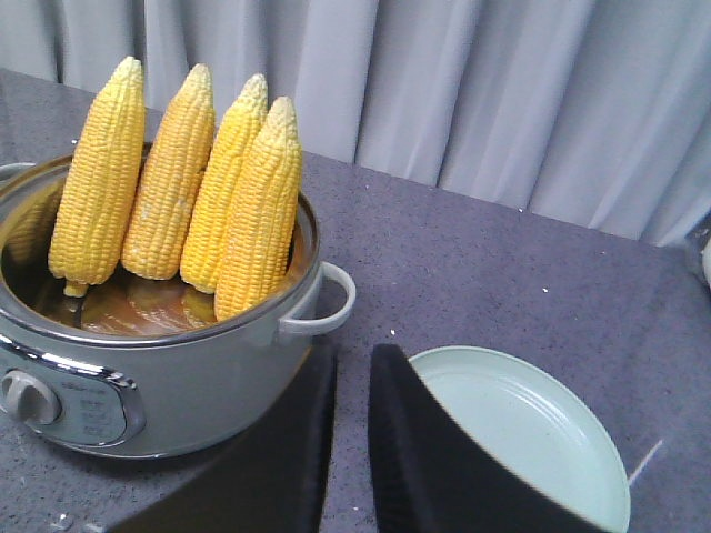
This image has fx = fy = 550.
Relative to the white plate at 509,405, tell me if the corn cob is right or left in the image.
left

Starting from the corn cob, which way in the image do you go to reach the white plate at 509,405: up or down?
down

